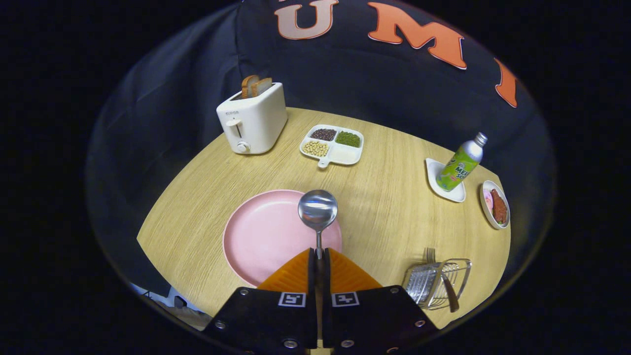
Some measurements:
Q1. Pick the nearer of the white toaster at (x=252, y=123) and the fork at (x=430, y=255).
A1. Should be the fork.

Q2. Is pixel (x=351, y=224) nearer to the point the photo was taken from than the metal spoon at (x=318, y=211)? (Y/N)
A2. N

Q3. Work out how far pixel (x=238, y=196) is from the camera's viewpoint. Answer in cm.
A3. Maybe 33 cm.

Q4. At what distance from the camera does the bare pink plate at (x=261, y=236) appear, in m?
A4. I'd say 0.27 m.

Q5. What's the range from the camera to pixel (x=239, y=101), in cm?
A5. Roughly 29 cm.

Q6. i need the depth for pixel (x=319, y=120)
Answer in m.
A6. Roughly 0.55 m from the viewpoint.

